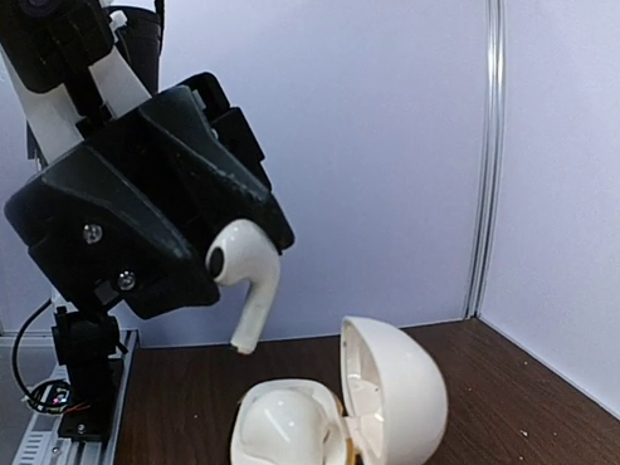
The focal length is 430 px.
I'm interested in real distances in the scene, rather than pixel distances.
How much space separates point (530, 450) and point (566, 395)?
177mm

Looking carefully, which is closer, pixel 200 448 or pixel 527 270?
pixel 200 448

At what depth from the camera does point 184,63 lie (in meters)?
0.657

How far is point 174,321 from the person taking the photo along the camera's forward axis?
73.9 centimetres

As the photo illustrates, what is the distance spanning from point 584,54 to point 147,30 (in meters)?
0.713

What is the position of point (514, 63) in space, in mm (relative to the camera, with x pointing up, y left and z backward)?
(351, -425, -768)

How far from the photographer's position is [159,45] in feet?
0.713

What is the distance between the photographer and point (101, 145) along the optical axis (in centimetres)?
13.0

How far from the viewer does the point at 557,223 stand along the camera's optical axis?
695 mm

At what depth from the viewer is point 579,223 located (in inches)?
25.24

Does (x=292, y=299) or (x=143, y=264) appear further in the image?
(x=292, y=299)

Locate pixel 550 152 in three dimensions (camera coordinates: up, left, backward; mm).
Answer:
(152, -448, -702)

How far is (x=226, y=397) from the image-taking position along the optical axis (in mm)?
565

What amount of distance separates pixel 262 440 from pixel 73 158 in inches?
4.23

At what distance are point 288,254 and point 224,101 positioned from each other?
0.622 meters

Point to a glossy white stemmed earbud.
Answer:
(247, 280)

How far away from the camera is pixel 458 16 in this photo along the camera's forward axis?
773mm

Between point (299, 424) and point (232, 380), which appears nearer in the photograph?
point (299, 424)
